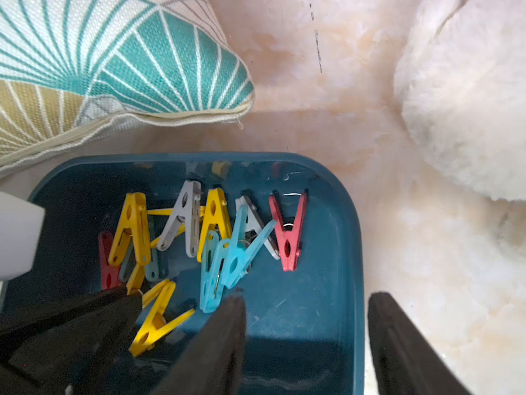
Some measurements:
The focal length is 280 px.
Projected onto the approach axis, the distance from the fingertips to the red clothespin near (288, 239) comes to 107 mm.
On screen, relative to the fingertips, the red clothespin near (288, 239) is higher.
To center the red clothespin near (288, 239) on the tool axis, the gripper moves 13 mm left and 63 mm down.
